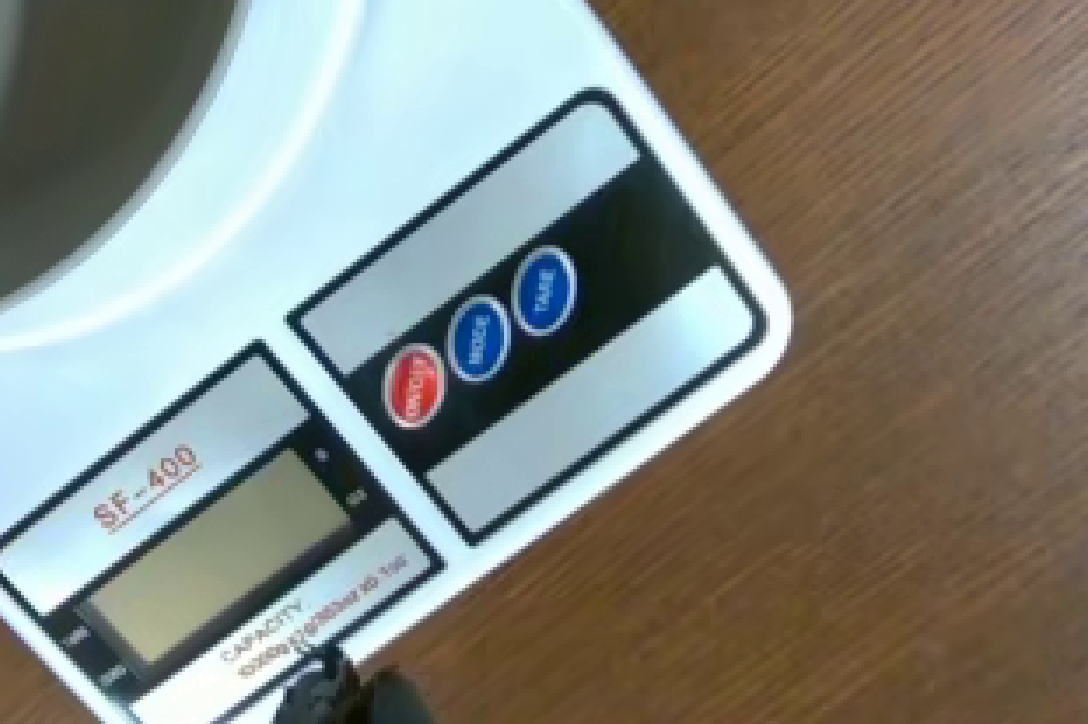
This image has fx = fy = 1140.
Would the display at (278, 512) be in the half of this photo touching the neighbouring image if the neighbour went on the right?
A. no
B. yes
A. no
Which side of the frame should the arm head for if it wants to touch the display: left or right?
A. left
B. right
A. left
